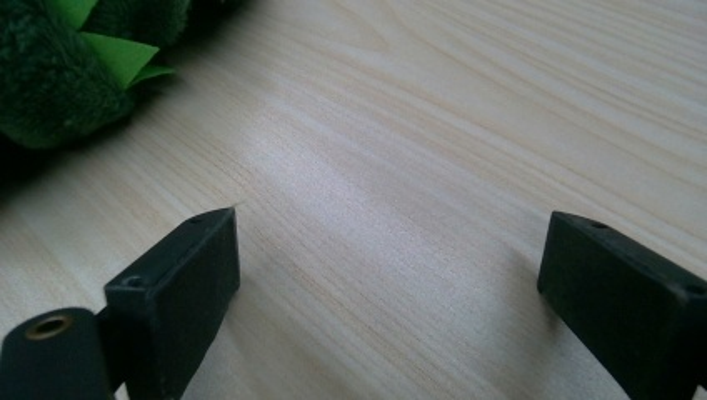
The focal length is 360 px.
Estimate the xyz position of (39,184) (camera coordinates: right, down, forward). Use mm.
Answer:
(-104, -6, 119)

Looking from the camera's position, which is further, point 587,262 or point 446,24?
point 446,24

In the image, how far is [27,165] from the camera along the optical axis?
123 millimetres

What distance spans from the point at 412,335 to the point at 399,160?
0.056 meters

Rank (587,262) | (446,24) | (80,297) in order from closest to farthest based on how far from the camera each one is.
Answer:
(587,262) → (80,297) → (446,24)

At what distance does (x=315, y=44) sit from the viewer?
14.9cm

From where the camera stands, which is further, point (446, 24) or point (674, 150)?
point (446, 24)

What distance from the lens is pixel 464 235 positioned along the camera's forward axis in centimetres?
10.9

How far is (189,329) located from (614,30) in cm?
18.9

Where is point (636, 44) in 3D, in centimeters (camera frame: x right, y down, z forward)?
(11.6, -6.4, 14.7)

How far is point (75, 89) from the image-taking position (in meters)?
0.108

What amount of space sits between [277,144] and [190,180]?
0.031m

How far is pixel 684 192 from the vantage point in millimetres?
115

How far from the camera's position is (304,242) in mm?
109

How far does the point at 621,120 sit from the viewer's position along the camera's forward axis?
128mm

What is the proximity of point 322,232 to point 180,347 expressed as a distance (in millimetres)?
53

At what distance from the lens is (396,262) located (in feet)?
0.346
